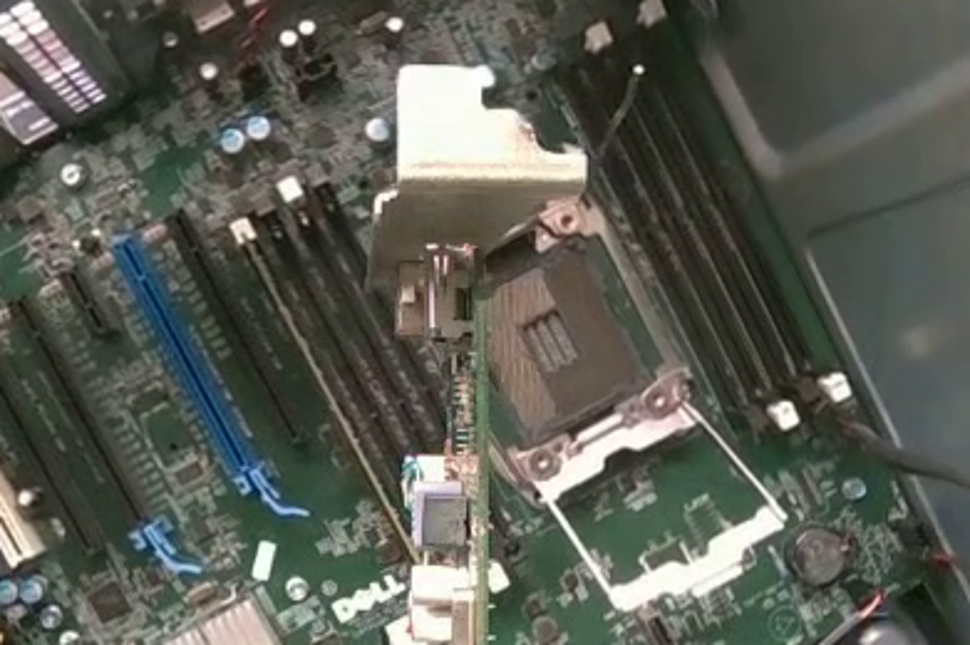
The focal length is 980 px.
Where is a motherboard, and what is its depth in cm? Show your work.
Pixel: (145, 328)
Edge pixels: (9, 621), (753, 188)
Apparent span = √((753 - 9)² + (621 - 188)²) = 861 px
Real span ≈ 30.3 cm
Distance from the camera = focal length · real span / apparent span = 980 · 30.3 / 861 = 34.5 cm
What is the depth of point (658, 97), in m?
0.341
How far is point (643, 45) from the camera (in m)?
0.338
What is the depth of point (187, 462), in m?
0.346
